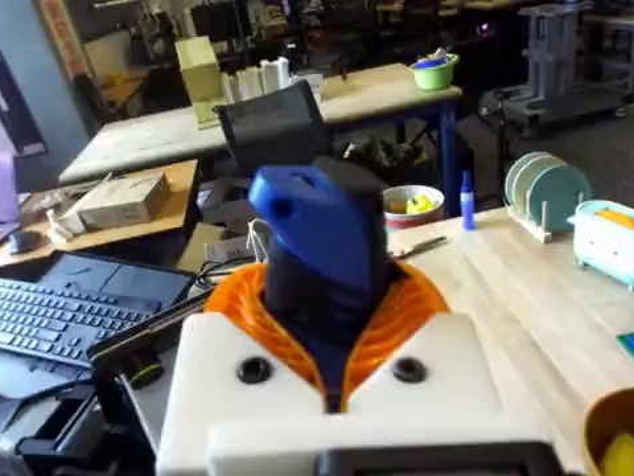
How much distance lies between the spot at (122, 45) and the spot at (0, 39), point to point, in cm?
165.0 cm
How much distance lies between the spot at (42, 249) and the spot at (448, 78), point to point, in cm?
168.4 cm
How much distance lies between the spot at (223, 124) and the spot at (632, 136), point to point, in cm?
303.9 cm
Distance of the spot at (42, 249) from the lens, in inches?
57.3 in
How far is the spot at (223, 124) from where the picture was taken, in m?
1.964 m
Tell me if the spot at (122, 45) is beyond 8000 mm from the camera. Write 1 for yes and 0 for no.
0
